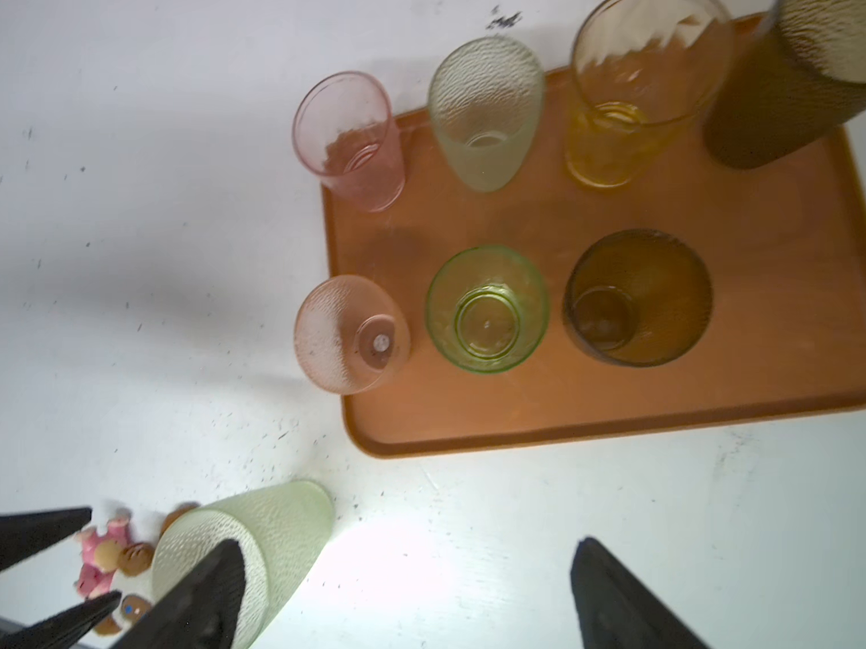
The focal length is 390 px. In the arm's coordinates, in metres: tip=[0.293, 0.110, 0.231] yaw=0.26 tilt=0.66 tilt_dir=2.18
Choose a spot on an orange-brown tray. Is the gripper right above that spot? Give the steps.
Orange-brown tray: at (802, 347)
Spot straight below the gripper: (475, 449)
Error right in the image ≈ 0.221 m
Error up in the image ≈ 0.068 m
Image right, in the arm's axes = (cos(yaw), sin(yaw)) = (cos(0.26), sin(0.26)) = (0.966, 0.257)
Image up, in the arm's axes = (-sin(yaw), cos(yaw)) = (-0.257, 0.966)
Move = error right × image right + error up × image up = 0.221 × (0.966, 0.257) + 0.068 × (-0.257, 0.966) = (0.196, 0.122) m
Goal = tip + move = (0.293, 0.110) + (0.196, 0.122) = (0.489, 0.232) m
Distance to move = √(0.196² + 0.122²) = 0.231 m
Lined up (within 0.02 m)? 0.231 ≥ 0.02, so no
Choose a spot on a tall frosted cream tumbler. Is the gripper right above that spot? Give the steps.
Tall frosted cream tumbler: at (279, 521)
Spot straight below the gripper: (475, 449)
Error right in the image ≈ -0.117 m
Error up in the image ≈ -0.035 m
Image right, in the arm's axes = (cos(yaw), sin(yaw)) = (cos(0.26), sin(0.26)) = (0.966, 0.257)
Image up, in the arm's axes = (-sin(yaw), cos(yaw)) = (-0.257, 0.966)
Move = error right × image right + error up × image up = -0.117 × (0.966, 0.257) + (-0.035) × (-0.257, 0.966) = (-0.104, -0.064) m
Goal = tip + move = (0.293, 0.110) + (-0.104, -0.064) = (0.189, 0.046) m
Distance to move = √((-0.104)² + (-0.064)²) = 0.122 m
Lined up (within 0.02 m)? 0.122 ≥ 0.02, so no
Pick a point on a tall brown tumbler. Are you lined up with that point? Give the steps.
Tall brown tumbler: at (772, 106)
Spot straight below the gripper: (475, 449)
Error right in the image ≈ 0.177 m
Error up in the image ≈ 0.189 m
Image right, in the arm's axes = (cos(yaw), sin(yaw)) = (cos(0.26), sin(0.26)) = (0.966, 0.257)
Image up, in the arm's axes = (-sin(yaw), cos(yaw)) = (-0.257, 0.966)
Move = error right × image right + error up × image up = 0.177 × (0.966, 0.257) + 0.189 × (-0.257, 0.966) = (0.122, 0.228) m
Goal = tip + move = (0.293, 0.110) + (0.122, 0.228) = (0.415, 0.338) m
Distance to move = √(0.122² + 0.228²) = 0.259 m
Lined up (within 0.02 m)? 0.259 ≥ 0.02, so no
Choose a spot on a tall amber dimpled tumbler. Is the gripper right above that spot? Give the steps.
Tall amber dimpled tumbler: at (669, 32)
Spot straight below the gripper: (475, 449)
Error right in the image ≈ 0.128 m
Error up in the image ≈ 0.239 m
Image right, in the arm's axes = (cos(yaw), sin(yaw)) = (cos(0.26), sin(0.26)) = (0.966, 0.257)
Image up, in the arm's axes = (-sin(yaw), cos(yaw)) = (-0.257, 0.966)
Move = error right × image right + error up × image up = 0.128 × (0.966, 0.257) + 0.239 × (-0.257, 0.966) = (0.062, 0.264) m
Goal = tip + move = (0.293, 0.110) + (0.062, 0.264) = (0.355, 0.374) m
Distance to move = √(0.062² + 0.264²) = 0.271 m
Lined up (within 0.02 m)? 0.271 ≥ 0.02, so no
